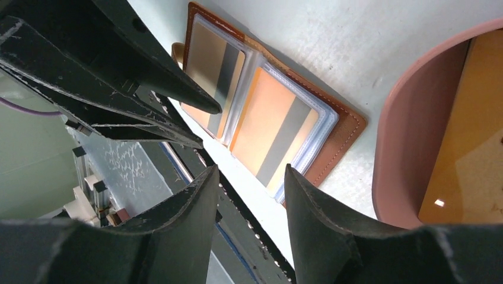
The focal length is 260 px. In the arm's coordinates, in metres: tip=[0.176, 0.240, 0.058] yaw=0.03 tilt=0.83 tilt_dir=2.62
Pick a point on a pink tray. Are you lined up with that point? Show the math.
Pink tray: pixel (418, 106)
Going straight down, the gripper lands at: (290, 146)
Error right in the picture: about 0.069 m
Error up in the picture: about 0.051 m
Picture right, in the arm's axes = (cos(yaw), sin(yaw)) = (cos(0.03), sin(0.03)) = (1.000, 0.030)
Picture up, in the arm's axes = (-sin(yaw), cos(yaw)) = (-0.030, 1.000)
Move = error right * picture right + error up * picture up = 0.069 * (1.000, 0.030) + 0.051 * (-0.030, 1.000) = (0.067, 0.053) m
Goal = tip + move = (0.176, 0.240) + (0.067, 0.053) = (0.243, 0.293) m
Distance to move = sqrt(0.067^2 + 0.053^2) = 0.085 m
Lined up (within 0.02 m)? 0.085 >= 0.02, so no
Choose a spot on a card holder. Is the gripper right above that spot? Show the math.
Card holder: pixel (282, 125)
Going straight down, the gripper lands at: (290, 146)
Error right in the picture: about -0.009 m
Error up in the picture: about 0.013 m
Picture right, in the arm's axes = (cos(yaw), sin(yaw)) = (cos(0.03), sin(0.03)) = (1.000, 0.030)
Picture up, in the arm's axes = (-sin(yaw), cos(yaw)) = (-0.030, 1.000)
Move = error right * picture right + error up * picture up = -0.009 * (1.000, 0.030) + 0.013 * (-0.030, 1.000) = (-0.009, 0.013) m
Goal = tip + move = (0.176, 0.240) + (-0.009, 0.013) = (0.167, 0.253) m
Distance to move = sqrt((-0.009)^2 + 0.013^2) = 0.016 m
Lined up (within 0.02 m)? 0.016 < 0.02, so yes
